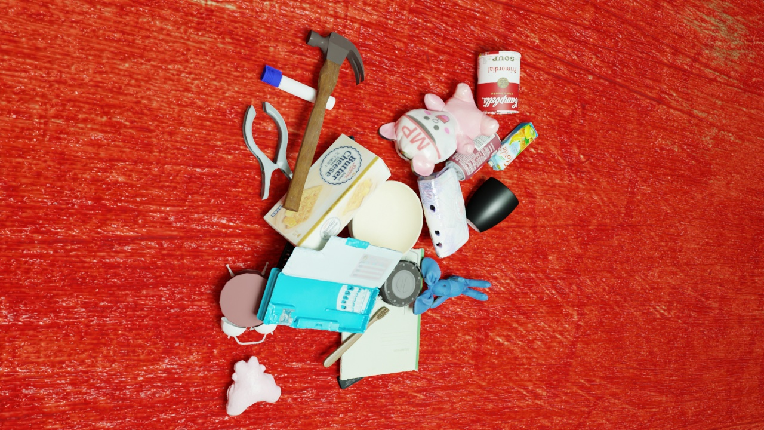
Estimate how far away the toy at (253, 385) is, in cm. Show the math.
Opposite edges: (239, 360), (239, 414)
Actual span ≈ 9.5 cm
Span in pixels = 414 - 360 = 54 px
Focal length ≈ 550 px
Distance from the camera = focal length * actual span / span in pixels = 550 * 9.5 / 54 = 96.8 cm
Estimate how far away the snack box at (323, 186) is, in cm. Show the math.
Opposite edges: (371, 151), (287, 240)
Actual span ≈ 21.2 cm
Span in pixels = sqrt((371 - 287)^2 + (240 - 151)^2) = 122 px
Distance from the camera = focal length * actual span / span in pixels = 550 * 21.2 / 122 = 95.6 cm
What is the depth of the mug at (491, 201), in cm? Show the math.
Opposite edges: (469, 225), (507, 187)
Actual span ≈ 11.4 cm
Span in pixels = sqrt((507 - 469)^2 + (225 - 187)^2) = 54 px
Distance from the camera = focal length * actual span / span in pixels = 550 * 11.4 / 54 = 116.1 cm
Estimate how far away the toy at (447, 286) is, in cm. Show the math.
Opposite edges: (416, 298), (488, 298)
Actual span ≈ 14.8 cm
Span in pixels = 488 - 416 = 72 px
Distance from the camera = focal length * actual span / span in pixels = 550 * 14.8 / 72 = 113.1 cm
